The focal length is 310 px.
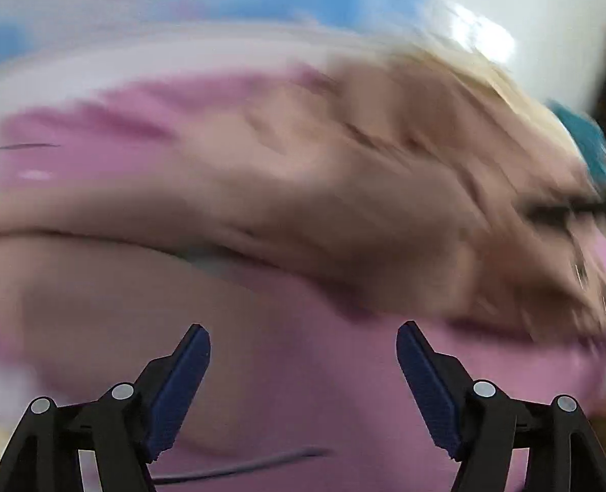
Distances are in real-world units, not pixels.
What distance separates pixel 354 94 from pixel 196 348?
424 mm

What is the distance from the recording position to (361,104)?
0.413m

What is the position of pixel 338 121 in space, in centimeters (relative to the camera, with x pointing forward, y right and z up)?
(44.0, 5.3, 18.5)

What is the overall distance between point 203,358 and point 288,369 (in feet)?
0.331

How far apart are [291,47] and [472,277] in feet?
1.468

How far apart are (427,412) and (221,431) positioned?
12.4cm

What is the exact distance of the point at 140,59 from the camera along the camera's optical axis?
0.373 metres

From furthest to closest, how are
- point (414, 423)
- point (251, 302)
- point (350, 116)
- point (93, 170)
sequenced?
point (350, 116)
point (93, 170)
point (251, 302)
point (414, 423)

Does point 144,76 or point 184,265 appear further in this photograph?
point 144,76

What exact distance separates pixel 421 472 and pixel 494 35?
2.716 feet

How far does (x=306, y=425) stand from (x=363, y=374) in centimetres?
5.1

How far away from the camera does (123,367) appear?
0.534 ft

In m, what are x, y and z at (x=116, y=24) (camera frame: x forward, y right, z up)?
(0.318, -0.278, 0.336)

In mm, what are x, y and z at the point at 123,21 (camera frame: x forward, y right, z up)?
(320, -266, 338)

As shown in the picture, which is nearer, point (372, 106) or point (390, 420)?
point (390, 420)

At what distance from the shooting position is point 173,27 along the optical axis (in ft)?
1.170

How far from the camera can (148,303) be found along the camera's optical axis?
20.4cm

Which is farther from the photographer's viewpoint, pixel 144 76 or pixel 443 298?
pixel 144 76

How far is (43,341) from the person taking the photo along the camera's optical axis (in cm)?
15.6

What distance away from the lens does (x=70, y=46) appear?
30.8cm

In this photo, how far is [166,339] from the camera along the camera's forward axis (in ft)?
0.613

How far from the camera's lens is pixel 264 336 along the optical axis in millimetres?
205

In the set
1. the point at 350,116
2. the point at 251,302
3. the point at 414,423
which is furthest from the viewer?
the point at 350,116
